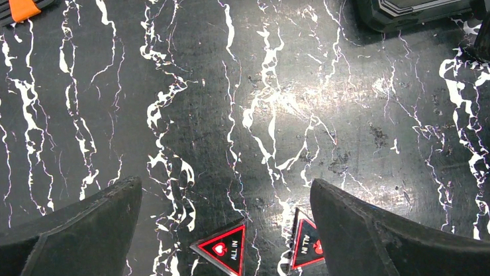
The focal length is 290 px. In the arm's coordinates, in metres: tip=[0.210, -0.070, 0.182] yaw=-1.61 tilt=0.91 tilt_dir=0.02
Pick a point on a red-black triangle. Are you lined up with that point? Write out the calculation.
Red-black triangle: at (219, 248)
Spot straight below the gripper: (237, 170)
Gap right in the picture ≈ -0.019 m
Gap up in the picture ≈ -0.085 m
Picture right, in the arm's axes = (cos(yaw), sin(yaw)) = (cos(-1.61), sin(-1.61)) = (-0.039, -0.999)
Picture up, in the arm's axes = (-sin(yaw), cos(yaw)) = (0.999, -0.039)
Move = gap right × picture right + gap up × picture up = -0.019 × (-0.039, -0.999) + (-0.085) × (0.999, -0.039) = (-0.084, 0.022) m
Goal = tip + move = (0.210, -0.070) + (-0.084, 0.022) = (0.126, -0.048) m
Length of the move = √((-0.084)² + 0.022²) = 0.087 m
Lined up (within 0.02 m)? 0.087 ≥ 0.02, so no
